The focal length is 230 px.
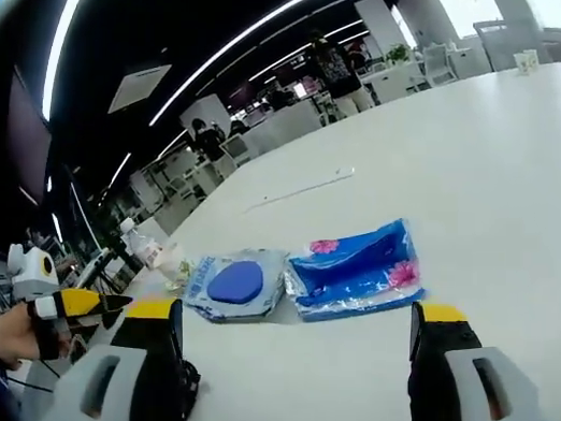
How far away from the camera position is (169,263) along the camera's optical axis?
1.179 ft

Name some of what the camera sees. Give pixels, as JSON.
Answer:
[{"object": "white table", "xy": [499, 190]}]

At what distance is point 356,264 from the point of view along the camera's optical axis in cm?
21.2

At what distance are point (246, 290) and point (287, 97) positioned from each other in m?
3.438

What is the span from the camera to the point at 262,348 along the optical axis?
20.7 cm

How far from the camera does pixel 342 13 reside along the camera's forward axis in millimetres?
3571

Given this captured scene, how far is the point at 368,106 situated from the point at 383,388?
2867mm

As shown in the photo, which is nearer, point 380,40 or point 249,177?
point 249,177

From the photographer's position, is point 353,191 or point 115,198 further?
point 115,198

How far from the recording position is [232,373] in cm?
19.3

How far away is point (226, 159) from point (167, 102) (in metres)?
2.092

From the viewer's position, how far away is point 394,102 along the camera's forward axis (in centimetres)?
75.9

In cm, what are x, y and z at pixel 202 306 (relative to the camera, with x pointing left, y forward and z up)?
(12.1, 31.1, -14.8)

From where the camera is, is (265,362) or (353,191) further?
(353,191)

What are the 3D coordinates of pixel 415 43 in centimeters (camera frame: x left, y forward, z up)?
(-291.4, 328.7, 369.7)

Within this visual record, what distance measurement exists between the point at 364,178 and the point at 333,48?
8.005 feet

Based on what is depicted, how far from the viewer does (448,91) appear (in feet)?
1.806

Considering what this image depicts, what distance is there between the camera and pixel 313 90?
300.6 centimetres
